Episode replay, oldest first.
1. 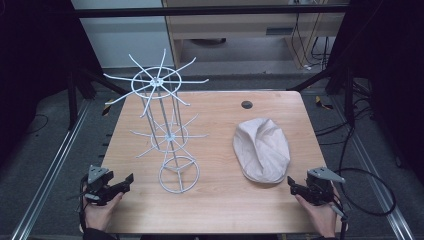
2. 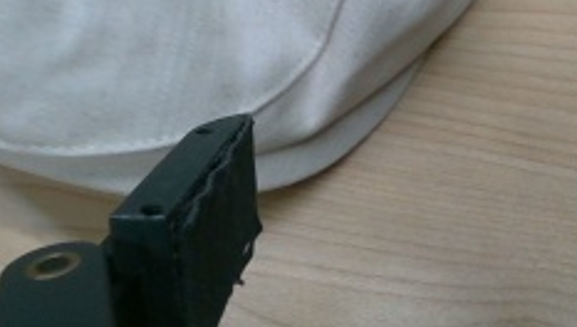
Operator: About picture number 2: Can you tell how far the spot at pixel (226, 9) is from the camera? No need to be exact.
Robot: 14 centimeters
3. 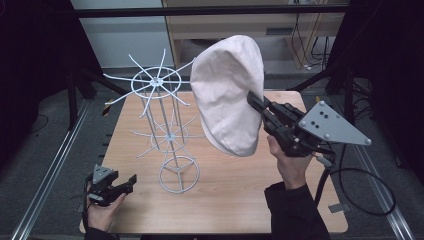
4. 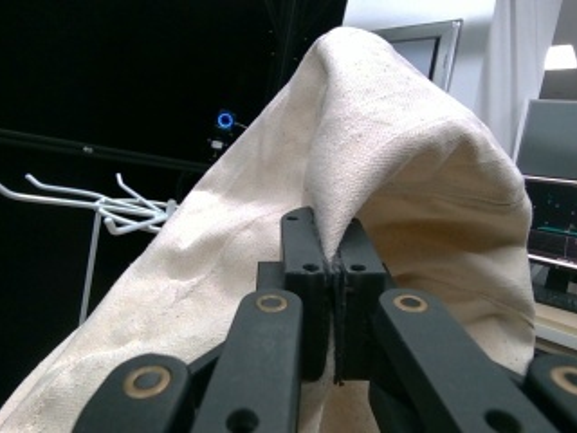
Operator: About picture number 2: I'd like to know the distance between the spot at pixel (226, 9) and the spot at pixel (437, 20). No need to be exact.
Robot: 6 centimeters
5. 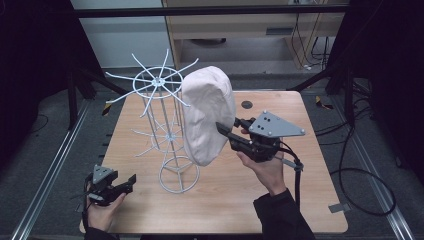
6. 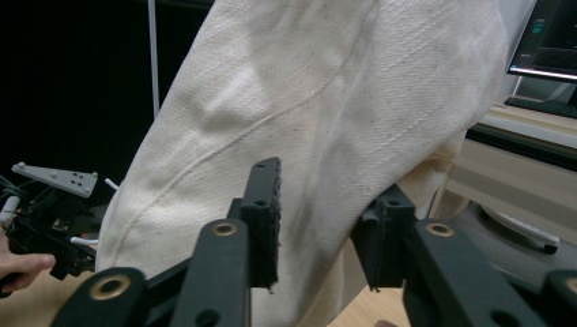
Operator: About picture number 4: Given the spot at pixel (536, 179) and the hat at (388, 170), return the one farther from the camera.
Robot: the spot at pixel (536, 179)
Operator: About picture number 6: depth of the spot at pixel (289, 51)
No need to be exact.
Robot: 16 centimeters
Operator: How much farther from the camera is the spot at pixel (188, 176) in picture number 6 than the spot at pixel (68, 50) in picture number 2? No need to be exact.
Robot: 4 centimeters
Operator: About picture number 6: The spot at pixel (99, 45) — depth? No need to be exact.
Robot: 89 centimeters
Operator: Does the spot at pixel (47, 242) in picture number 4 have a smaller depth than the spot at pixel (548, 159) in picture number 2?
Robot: no
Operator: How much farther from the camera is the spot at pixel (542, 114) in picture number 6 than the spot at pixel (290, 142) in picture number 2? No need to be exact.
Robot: 105 centimeters
